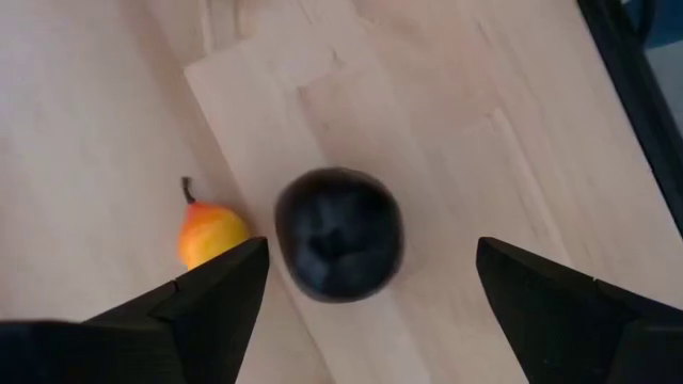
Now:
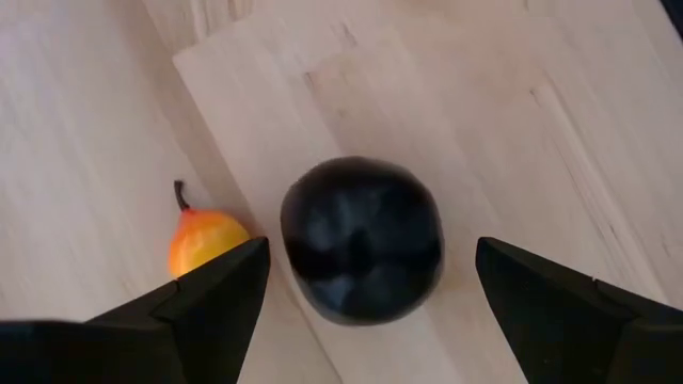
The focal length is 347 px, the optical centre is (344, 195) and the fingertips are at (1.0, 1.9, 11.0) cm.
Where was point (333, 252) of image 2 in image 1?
[315, 245]
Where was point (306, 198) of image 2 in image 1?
[295, 201]
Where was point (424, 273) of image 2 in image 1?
[386, 263]
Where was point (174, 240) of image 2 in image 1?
[182, 229]
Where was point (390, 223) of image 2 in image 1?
[361, 223]
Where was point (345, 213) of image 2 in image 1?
[325, 215]
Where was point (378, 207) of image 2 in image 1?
[352, 211]
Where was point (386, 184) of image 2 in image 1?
[360, 192]
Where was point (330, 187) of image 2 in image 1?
[314, 192]
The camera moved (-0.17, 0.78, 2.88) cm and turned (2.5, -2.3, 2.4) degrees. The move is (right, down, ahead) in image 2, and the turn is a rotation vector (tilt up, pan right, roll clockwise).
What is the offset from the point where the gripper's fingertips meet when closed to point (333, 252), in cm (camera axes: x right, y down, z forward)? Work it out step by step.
In image 1: (315, 245)
Lens distortion: small
Corrected for the turn = (315, 245) rotated by (-2.5, 2.3, -2.4) degrees = (331, 261)
Shift in y = 261 − 252 = 9 px, too small to triangulate
Estimated depth ≈ 10.3 cm
Right of the camera = (x − centre x) × depth ÷ focal length = (333 − 344) × 10.3 ÷ 347 = -0.3 cm
Down from the camera = (y − centre y) × depth ÷ focal length = (252 − 195) × 10.3 ÷ 347 = 1.7 cm
Offset = (right, down, depth) − fingertips = (-0.3, 1.7, 10.3) − (1.0, 1.9, 11.0) = (-1.3, -0.2, -0.7) cm
Between the fingers? yes
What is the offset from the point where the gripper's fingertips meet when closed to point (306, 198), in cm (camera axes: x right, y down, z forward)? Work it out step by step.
In image 1: (295, 201)
Lens distortion: small
Corrected for the turn = (295, 201) rotated by (-2.5, 2.3, -2.4) degrees = (310, 218)
Shift in y = 218 − 198 = 20 px
Pixels from centre = 218 − 195 = 23 px
Depth = (focal length × move down − pixels from centre × move ahead) ÷ shift = (347 × 0.78 − 23 × 2.88) ÷ 20 = (270.66 − 66.24) ÷ 20 = 204.42 ÷ 20 = 10.2 cm
Right of the camera = (x − centre x) × depth ÷ focal length = (306 − 344) × 10.2 ÷ 347 = -1.1 cm
Down from the camera = (y − centre y) × depth ÷ focal length = (198 − 195) × 10.2 ÷ 347 = 0.1 cm
Offset = (right, down, depth) − fingertips = (-1.1, 0.1, 10.2) − (1.0, 1.9, 11.0) = (-2.1, -1.8, -0.8) cm
Between the fingers? no
